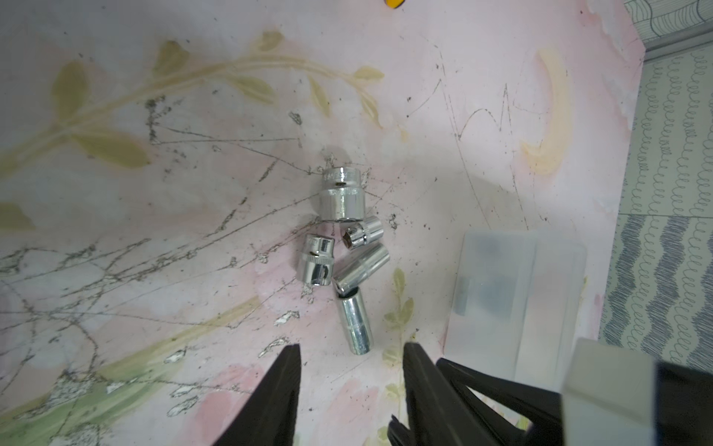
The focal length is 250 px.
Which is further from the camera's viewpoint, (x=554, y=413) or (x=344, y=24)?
(x=344, y=24)

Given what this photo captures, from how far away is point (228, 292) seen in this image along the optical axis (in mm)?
157

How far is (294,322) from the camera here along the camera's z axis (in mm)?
180

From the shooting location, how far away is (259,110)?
0.517 feet

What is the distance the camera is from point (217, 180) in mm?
149

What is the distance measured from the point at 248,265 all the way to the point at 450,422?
13.7 centimetres

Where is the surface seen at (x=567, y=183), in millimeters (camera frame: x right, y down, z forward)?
(331, -49, 382)

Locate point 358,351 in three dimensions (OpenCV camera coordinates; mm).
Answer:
(5, 96, 191)

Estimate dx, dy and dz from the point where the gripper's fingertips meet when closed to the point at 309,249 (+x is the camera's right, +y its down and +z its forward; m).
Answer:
(-0.028, -0.031, 0.068)

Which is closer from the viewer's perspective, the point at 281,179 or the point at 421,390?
the point at 421,390

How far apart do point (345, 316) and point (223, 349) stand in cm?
8.1

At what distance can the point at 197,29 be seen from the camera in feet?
0.455

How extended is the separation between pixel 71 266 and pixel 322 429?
0.633 ft

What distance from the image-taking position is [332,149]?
0.606ft

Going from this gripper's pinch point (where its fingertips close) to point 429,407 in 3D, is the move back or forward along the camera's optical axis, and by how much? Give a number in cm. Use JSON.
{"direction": "back", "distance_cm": 2.1}

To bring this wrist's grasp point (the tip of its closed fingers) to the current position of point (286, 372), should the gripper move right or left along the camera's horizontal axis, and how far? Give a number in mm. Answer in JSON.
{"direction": "left", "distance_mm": 21}

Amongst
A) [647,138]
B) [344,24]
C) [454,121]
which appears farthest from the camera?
[647,138]

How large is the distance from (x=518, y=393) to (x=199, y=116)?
24.5 centimetres

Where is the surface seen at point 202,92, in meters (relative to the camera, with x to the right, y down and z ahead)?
(-0.085, -0.066, 0.142)

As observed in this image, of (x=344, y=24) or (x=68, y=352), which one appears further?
(x=344, y=24)

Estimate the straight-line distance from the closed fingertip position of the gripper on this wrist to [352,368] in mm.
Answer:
132

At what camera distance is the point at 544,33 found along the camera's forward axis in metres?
0.318

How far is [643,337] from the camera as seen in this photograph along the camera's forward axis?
1.661 feet

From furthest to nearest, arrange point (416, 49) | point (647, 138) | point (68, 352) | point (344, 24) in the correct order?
point (647, 138) → point (416, 49) → point (344, 24) → point (68, 352)

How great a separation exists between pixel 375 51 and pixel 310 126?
8.2 centimetres

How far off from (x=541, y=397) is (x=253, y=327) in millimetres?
183

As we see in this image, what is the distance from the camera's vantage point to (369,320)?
8.44 inches
